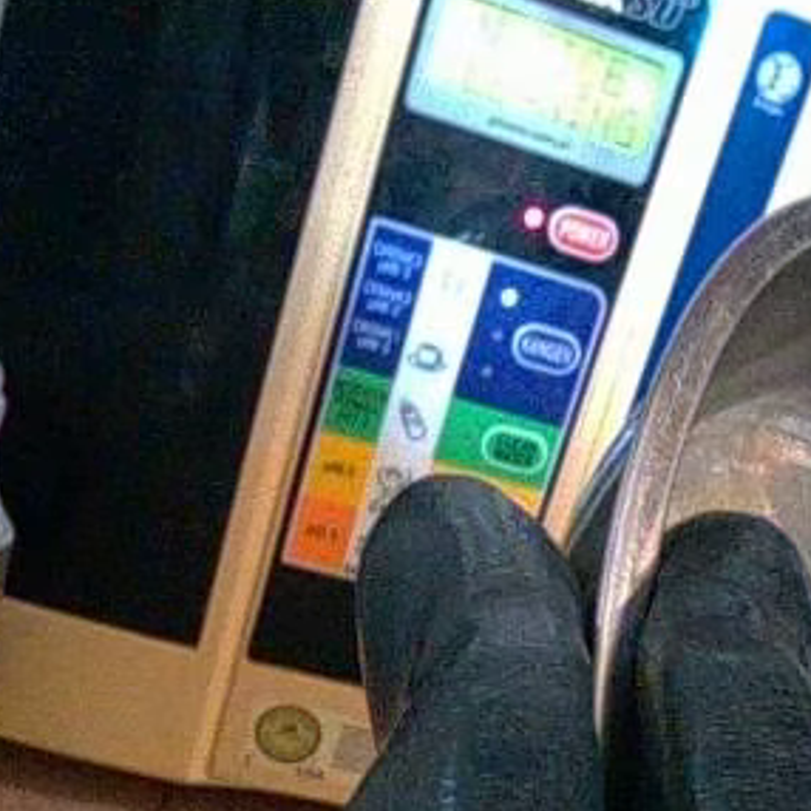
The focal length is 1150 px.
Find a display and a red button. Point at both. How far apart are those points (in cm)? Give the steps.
Display: at (511, 69), depth ≈ 29.7 cm
Red button: at (588, 236), depth ≈ 31.3 cm
Offset across the image ≈ 4.5 cm
Depth offset = 31.3 - 29.7 = 1.6 cm
Total distance = sqrt(offset across the image^2 + depth offset^2) = sqrt(4.5^2 + 1.6^2) = 4.8 cm
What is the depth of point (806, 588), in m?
0.098
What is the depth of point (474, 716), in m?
0.069
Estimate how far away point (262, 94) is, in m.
0.292
